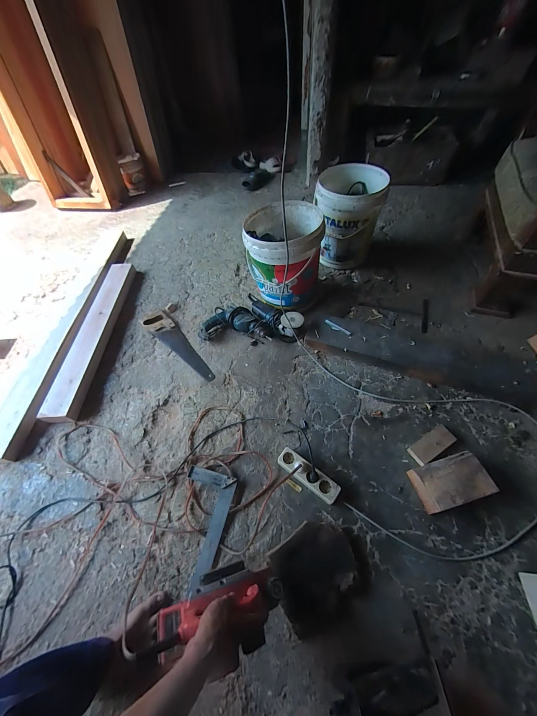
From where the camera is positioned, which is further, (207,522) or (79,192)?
(79,192)

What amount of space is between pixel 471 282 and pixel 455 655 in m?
1.283

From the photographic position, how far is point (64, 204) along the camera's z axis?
74.09 inches

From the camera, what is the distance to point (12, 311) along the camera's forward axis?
1359 mm

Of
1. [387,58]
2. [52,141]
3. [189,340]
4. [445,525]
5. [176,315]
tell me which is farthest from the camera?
[52,141]

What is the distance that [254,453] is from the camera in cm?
89.4

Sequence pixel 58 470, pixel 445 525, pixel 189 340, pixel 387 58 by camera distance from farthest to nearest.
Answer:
1. pixel 387 58
2. pixel 189 340
3. pixel 58 470
4. pixel 445 525

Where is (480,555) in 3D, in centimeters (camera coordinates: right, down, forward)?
(55.6, 51.9, 70.2)

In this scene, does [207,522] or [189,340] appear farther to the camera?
[189,340]

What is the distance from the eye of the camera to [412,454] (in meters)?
0.837

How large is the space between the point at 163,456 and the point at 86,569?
0.346m

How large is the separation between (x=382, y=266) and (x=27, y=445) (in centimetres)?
173.2

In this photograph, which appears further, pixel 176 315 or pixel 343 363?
pixel 176 315

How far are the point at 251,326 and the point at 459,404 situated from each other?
0.815 meters

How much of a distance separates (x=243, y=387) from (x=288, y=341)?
0.910ft

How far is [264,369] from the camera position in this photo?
3.536 ft

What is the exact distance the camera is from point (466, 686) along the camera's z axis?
57.9 cm

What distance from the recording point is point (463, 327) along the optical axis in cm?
111.5

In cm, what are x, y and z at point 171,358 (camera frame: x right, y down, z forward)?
(-41.6, 0.3, 115.5)

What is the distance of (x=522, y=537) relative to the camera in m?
0.713

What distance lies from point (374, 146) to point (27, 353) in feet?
7.532

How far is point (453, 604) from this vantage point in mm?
657

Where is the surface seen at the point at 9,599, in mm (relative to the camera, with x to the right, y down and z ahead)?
(-712, 663, 735)
